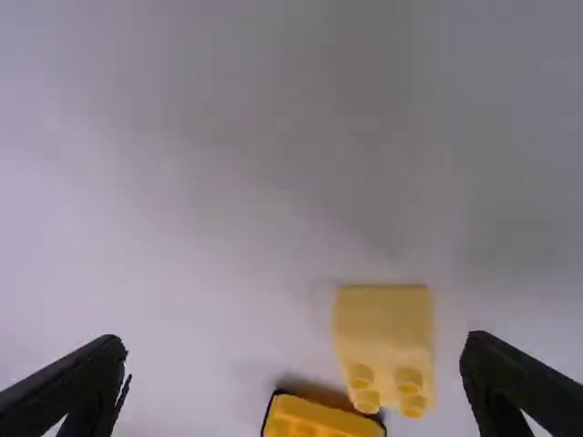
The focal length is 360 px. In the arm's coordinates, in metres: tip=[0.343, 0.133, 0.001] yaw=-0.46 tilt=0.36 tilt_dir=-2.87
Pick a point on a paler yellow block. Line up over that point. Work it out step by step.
Paler yellow block: at (383, 322)
Going straight down, the gripper lands at: (326, 249)
Error right in the image: about 0.023 m
Error up in the image: about -0.015 m
Image right, in the arm's axes = (cos(yaw), sin(yaw)) = (cos(-0.46), sin(-0.46)) = (0.896, -0.444)
Image up, in the arm's axes = (-sin(yaw), cos(yaw)) = (0.444, 0.896)
Move = error right * image right + error up * image up = 0.023 * (0.896, -0.444) + (-0.015) * (0.444, 0.896) = (0.014, -0.024) m
New position = tip + move = (0.343, 0.133) + (0.014, -0.024) = (0.357, 0.109) m
Distance to move = sqrt(0.014^2 + (-0.024)^2) = 0.028 m
Lined up already (within 0.02 m)? 0.028 >= 0.02, so no
